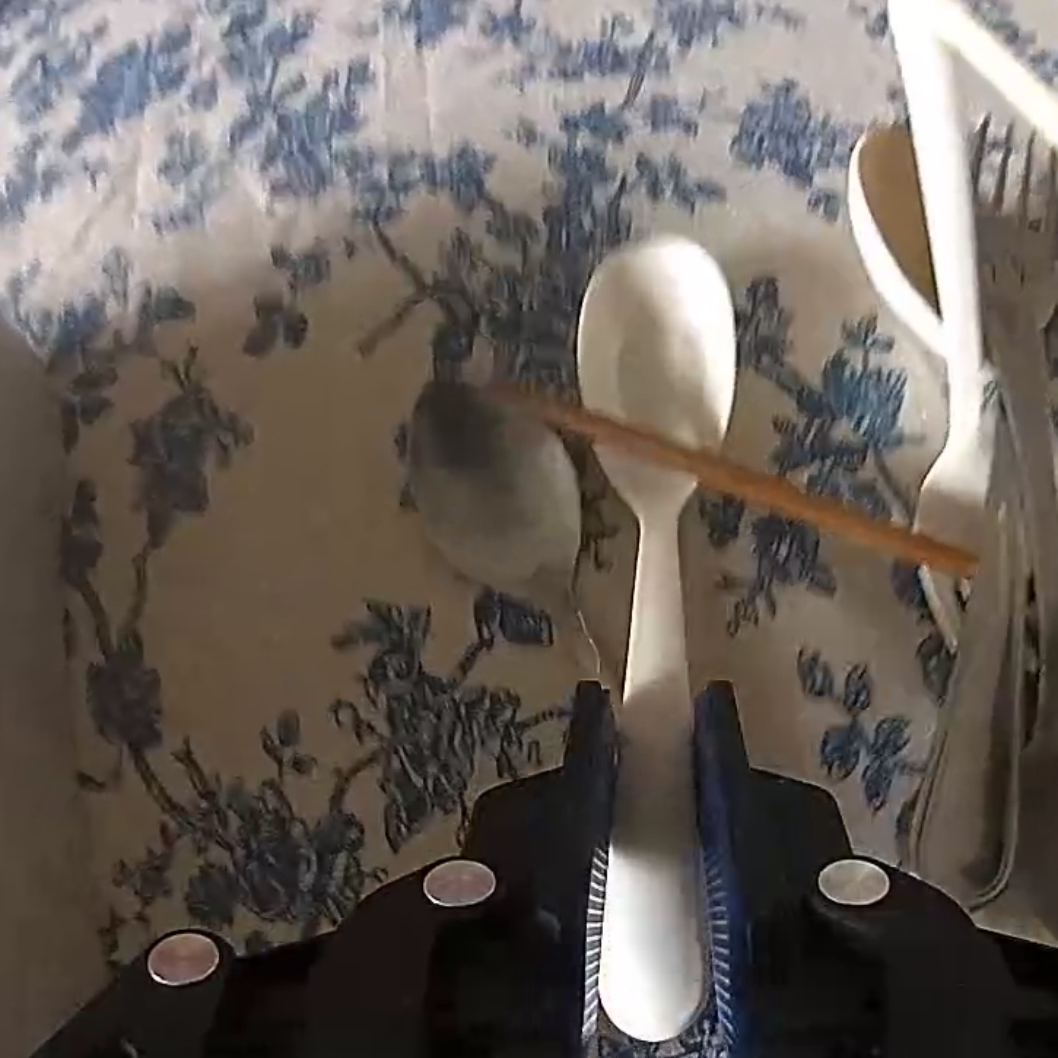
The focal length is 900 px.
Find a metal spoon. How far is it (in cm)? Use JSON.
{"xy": [498, 491], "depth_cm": 17.5}
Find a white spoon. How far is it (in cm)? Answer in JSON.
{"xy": [660, 320], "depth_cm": 17.9}
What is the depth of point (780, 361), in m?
0.194
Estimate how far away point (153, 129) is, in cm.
24.3
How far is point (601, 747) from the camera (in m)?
0.107
